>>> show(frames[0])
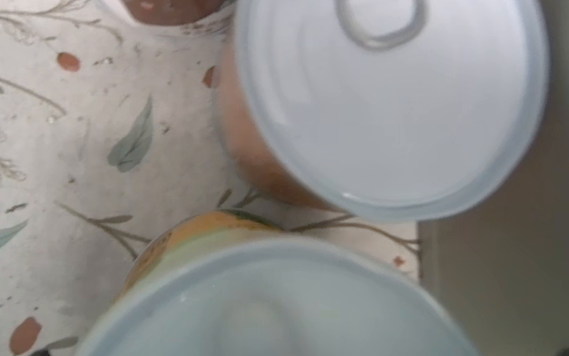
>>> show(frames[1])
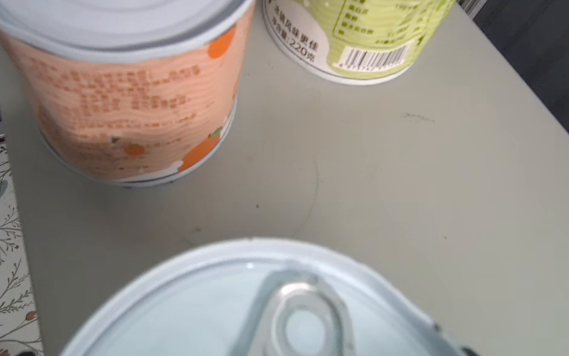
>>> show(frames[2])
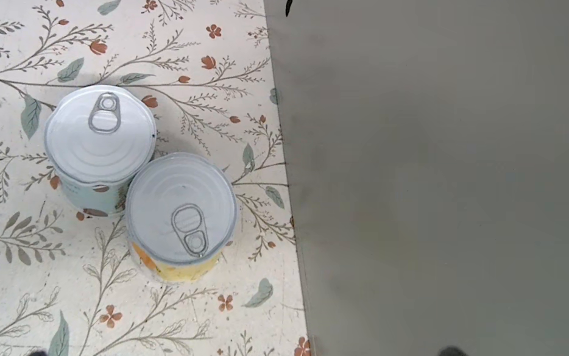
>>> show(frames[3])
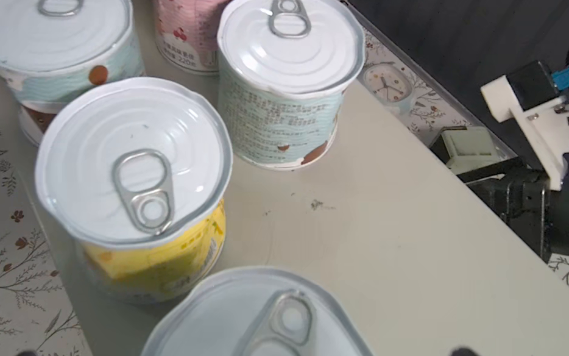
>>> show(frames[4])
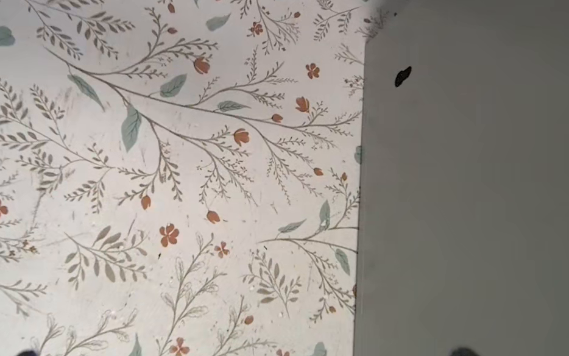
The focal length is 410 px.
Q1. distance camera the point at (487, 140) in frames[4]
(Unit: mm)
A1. 277 millimetres

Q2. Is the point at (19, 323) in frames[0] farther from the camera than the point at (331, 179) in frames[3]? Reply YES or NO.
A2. NO

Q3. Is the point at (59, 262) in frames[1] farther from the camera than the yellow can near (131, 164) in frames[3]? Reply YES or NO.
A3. NO

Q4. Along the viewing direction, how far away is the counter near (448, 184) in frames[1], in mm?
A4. 163 millimetres

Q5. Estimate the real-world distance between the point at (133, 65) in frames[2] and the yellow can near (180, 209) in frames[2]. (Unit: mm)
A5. 172 millimetres

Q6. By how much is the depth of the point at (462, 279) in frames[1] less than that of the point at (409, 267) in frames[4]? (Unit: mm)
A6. 175 millimetres

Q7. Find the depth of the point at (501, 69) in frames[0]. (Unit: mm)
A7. 101 millimetres

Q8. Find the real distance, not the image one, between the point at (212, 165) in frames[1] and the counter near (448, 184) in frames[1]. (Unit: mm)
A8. 89 millimetres

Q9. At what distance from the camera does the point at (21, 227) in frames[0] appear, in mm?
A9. 127 millimetres

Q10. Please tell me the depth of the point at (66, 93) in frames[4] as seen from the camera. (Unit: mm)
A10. 322 millimetres

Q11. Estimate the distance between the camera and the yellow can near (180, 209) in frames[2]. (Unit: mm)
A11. 272 millimetres

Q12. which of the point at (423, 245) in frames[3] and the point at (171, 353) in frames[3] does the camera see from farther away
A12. the point at (423, 245) in frames[3]

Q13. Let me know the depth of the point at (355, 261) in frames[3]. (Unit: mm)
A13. 219 millimetres

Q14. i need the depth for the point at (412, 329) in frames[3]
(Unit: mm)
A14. 207 millimetres

